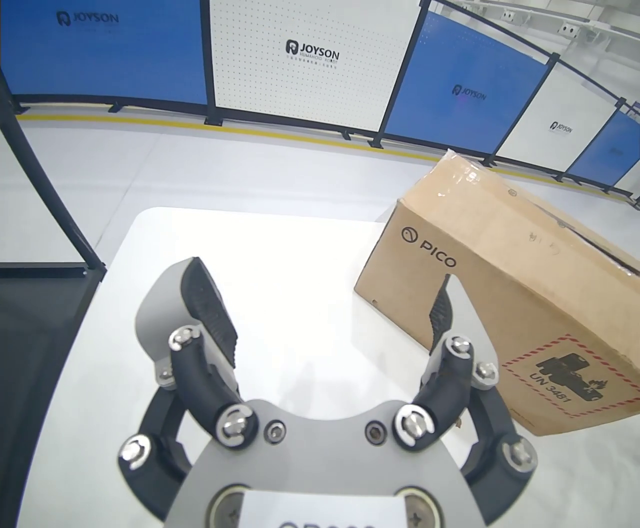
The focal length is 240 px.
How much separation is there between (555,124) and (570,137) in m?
0.391

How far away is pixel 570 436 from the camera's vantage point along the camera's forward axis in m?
0.282

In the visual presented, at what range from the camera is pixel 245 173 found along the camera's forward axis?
5.208 feet

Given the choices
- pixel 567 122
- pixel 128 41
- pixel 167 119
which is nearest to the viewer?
pixel 128 41

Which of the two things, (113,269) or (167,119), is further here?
(167,119)

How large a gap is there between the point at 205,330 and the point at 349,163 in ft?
6.975

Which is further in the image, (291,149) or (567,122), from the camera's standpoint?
(567,122)

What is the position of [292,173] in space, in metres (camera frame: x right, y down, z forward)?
(-0.240, -0.651, 1.716)

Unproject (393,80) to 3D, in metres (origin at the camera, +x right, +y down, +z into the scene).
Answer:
(0.572, -1.561, 1.973)

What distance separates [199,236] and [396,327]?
327 mm

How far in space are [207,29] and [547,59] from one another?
114.63 inches

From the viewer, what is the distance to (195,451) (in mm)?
206

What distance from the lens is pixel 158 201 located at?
4.082ft

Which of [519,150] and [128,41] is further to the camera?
[519,150]

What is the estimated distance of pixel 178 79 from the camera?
1671 mm

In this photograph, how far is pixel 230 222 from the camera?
399 mm

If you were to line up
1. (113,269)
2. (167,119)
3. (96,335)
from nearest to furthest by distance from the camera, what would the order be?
1. (96,335)
2. (113,269)
3. (167,119)

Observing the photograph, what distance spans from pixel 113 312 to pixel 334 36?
2255 mm

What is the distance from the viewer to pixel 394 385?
285 mm

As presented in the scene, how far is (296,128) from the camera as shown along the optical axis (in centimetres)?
220.8

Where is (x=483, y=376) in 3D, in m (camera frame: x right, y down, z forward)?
(0.052, 0.037, 0.077)

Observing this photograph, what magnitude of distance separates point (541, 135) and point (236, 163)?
10.880 ft

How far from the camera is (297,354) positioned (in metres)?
0.285
